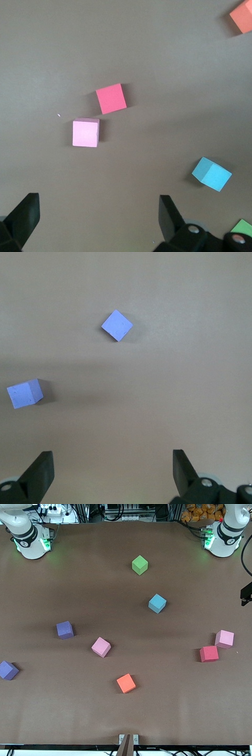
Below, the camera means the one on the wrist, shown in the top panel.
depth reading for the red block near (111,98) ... 0.485 m.
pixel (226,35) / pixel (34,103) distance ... 0.533 m.
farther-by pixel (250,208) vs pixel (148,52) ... 0.104 m.
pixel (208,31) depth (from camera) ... 0.534 m.
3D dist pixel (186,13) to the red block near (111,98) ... 0.289 m.
